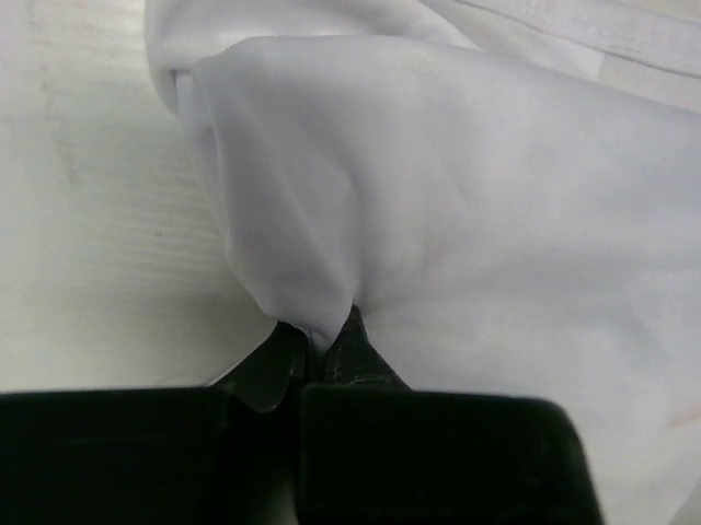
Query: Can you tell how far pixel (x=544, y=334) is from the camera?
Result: approx. 17.2 centimetres
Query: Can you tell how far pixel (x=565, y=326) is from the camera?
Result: approx. 17.2 centimetres
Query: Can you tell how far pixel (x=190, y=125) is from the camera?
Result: approx. 12.6 centimetres
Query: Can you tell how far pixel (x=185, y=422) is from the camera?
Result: approx. 3.3 centimetres
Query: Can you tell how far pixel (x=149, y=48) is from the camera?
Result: approx. 11.7 centimetres
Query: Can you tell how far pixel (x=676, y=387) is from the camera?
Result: approx. 18.9 centimetres
